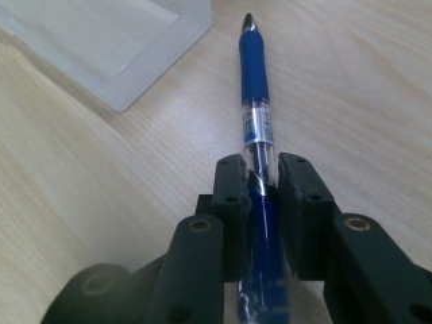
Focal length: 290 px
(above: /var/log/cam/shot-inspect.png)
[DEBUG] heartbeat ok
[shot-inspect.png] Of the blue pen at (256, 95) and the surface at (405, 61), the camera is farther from the surface at (405, 61).
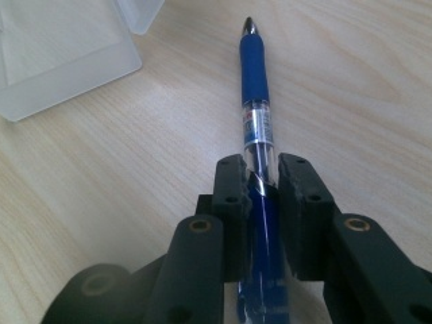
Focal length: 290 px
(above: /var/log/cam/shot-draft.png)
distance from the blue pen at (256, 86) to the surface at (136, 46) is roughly 8cm
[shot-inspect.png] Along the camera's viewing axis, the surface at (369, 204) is 11cm out.
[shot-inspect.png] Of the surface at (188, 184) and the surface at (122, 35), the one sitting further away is the surface at (122, 35).
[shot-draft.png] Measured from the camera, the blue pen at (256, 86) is 12cm away.
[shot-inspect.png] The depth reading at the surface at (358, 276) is 5cm.
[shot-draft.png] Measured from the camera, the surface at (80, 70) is 15cm away.
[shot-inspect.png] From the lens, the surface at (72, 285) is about 6cm away.
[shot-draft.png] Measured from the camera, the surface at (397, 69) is 13cm away.
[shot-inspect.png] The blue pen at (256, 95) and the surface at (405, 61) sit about 8cm from each other.
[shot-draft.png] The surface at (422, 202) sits 11cm from the camera.
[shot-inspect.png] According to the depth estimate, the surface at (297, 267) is 8cm from the camera.
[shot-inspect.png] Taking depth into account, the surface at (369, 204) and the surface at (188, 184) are 7cm apart.
